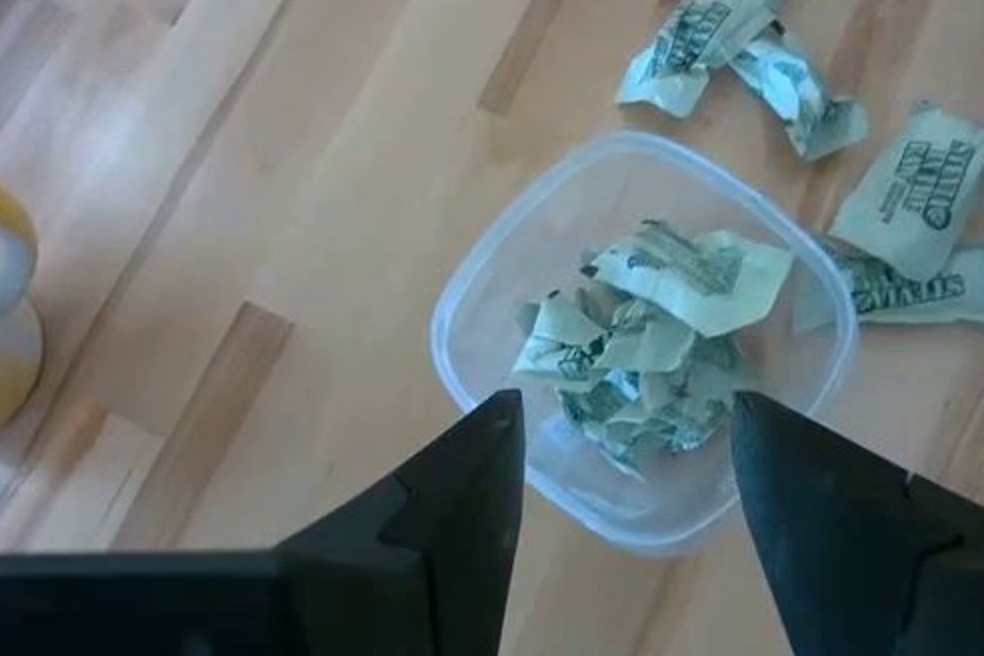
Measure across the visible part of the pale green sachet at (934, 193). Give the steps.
True span ~ 3.0 cm
Opposite edges: (877, 162), (970, 213)
Span in the image = sqrt((970 - 877)**2 + (213 - 162)**2) = 106 px
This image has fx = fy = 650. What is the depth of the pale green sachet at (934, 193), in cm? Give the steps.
Distance = focal length * true span / span in the image = 650 * 3.0 / 106 = 18.4 cm
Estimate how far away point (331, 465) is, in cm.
20.6
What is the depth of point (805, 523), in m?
0.08
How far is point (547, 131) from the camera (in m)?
0.22
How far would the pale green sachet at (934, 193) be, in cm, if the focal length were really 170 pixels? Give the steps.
Distance = focal length * true span / span in the image = 170 * 3.0 / 106 = 4.8 cm
